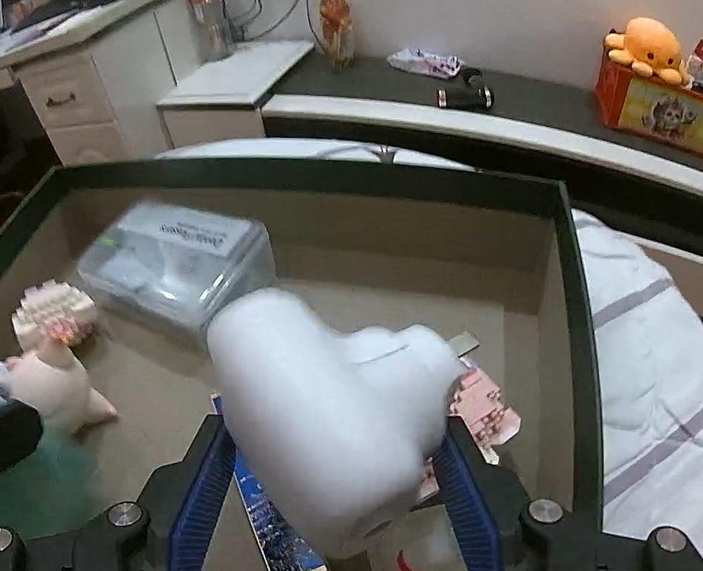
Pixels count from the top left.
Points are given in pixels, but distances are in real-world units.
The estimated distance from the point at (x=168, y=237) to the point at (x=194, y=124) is 1.00 metres.
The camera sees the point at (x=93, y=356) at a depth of 0.20 metres.
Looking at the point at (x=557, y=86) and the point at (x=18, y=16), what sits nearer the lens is the point at (x=557, y=86).
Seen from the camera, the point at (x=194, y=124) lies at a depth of 1.07 metres.
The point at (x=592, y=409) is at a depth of 0.12 metres.
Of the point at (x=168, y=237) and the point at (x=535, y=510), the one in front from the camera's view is the point at (x=535, y=510).
